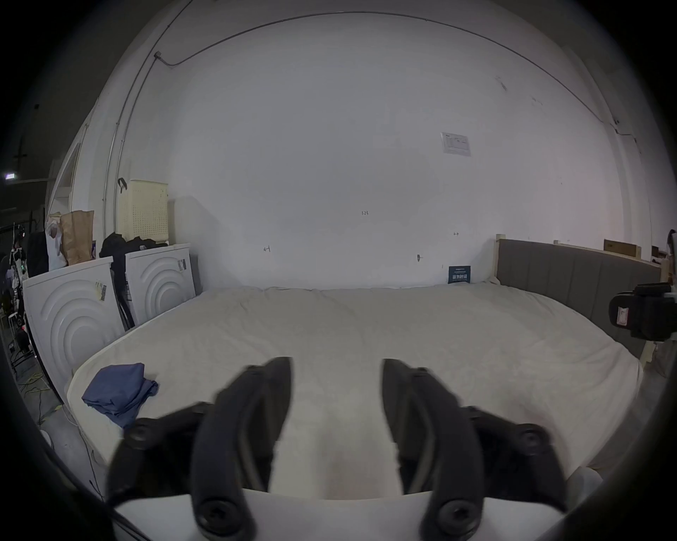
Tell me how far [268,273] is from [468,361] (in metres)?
1.21

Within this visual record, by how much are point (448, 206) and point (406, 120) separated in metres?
0.65

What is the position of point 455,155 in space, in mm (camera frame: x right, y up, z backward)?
(790, 790, -1065)

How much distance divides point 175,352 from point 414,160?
5.040 ft

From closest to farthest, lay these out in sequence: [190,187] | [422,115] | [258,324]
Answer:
1. [258,324]
2. [422,115]
3. [190,187]

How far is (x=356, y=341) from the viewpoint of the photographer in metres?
0.59

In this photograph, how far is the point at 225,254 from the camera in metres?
1.30

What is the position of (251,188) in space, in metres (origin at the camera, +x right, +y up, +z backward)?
(-0.584, 0.559, -1.199)

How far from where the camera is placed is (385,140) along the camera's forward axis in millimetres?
1088

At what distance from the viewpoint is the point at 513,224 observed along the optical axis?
1.11m

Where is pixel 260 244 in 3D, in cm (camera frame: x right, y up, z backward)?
(-52.5, 17.7, -126.7)

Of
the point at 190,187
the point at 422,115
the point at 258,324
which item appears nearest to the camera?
the point at 258,324

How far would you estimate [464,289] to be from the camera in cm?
102.9

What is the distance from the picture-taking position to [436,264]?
3.979ft

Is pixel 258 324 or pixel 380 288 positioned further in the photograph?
pixel 380 288

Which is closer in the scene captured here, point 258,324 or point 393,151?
point 258,324

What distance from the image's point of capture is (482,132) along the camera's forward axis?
1.00 metres

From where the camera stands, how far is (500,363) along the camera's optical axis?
0.39 m

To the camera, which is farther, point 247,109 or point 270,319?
point 247,109

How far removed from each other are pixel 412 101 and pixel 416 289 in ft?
4.25

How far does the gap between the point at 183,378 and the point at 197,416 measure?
20.16 inches

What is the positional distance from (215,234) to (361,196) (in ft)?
3.50

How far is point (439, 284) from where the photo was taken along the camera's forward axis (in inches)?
48.59
